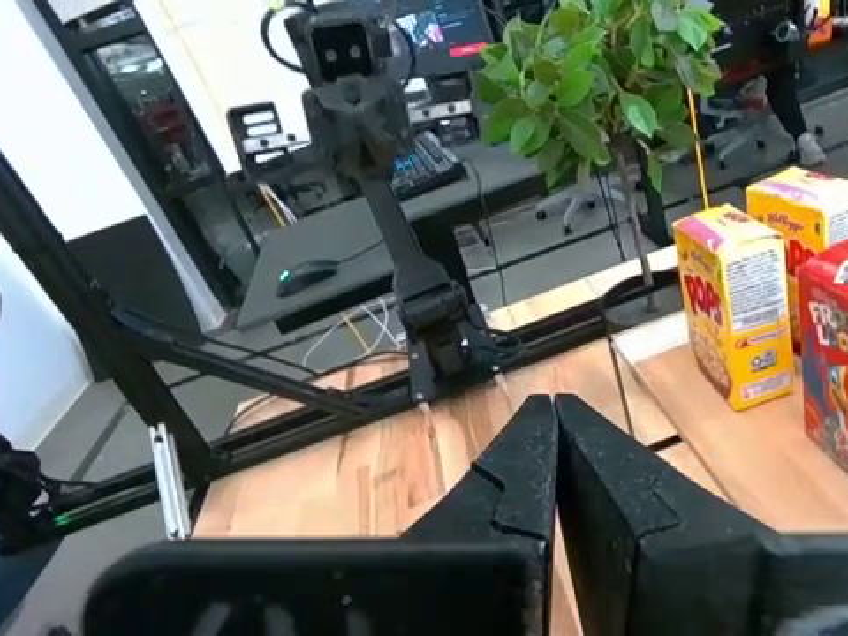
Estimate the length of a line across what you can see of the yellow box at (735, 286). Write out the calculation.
Actual size ≈ 13.7 cm
Edge pixels: (725, 205), (751, 406)
Apparent size = sqrt((751 - 725)^2 + (406 - 205)^2) = 203 px
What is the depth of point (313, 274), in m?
1.120
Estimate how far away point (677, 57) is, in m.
0.487
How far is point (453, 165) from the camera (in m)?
1.135
